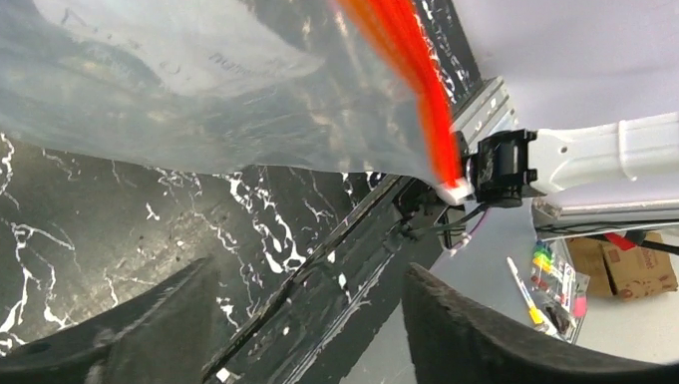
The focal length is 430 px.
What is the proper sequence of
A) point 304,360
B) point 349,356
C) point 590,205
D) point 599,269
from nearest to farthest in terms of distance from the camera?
point 304,360 → point 349,356 → point 590,205 → point 599,269

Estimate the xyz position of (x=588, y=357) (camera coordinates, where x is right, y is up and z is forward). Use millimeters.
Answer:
(37, -24, 64)

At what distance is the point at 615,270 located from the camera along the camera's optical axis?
2716 mm

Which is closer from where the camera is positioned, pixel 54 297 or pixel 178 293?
pixel 178 293

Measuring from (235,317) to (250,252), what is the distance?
0.06 m

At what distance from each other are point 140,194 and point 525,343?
0.32 m

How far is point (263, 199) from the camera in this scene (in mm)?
415

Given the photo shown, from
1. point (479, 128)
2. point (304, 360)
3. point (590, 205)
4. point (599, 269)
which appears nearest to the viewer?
point (304, 360)

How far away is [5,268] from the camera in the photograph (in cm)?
26.5

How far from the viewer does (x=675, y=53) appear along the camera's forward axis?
24.98 inches

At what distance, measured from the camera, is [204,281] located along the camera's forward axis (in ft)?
0.41

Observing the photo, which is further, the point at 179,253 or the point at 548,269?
the point at 548,269

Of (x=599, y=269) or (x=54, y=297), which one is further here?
(x=599, y=269)

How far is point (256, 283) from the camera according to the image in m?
0.40

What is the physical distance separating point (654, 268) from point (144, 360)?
322.8cm

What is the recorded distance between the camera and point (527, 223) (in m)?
0.82

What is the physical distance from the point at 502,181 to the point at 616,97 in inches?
13.55

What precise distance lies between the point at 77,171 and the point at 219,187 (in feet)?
0.38

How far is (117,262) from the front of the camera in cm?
31.4

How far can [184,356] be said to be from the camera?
105 millimetres

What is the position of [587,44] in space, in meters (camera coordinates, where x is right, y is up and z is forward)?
(0.376, 0.224, 0.685)

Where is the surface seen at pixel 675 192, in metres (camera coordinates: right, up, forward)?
(0.539, -0.002, 0.721)

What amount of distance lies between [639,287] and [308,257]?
2932mm
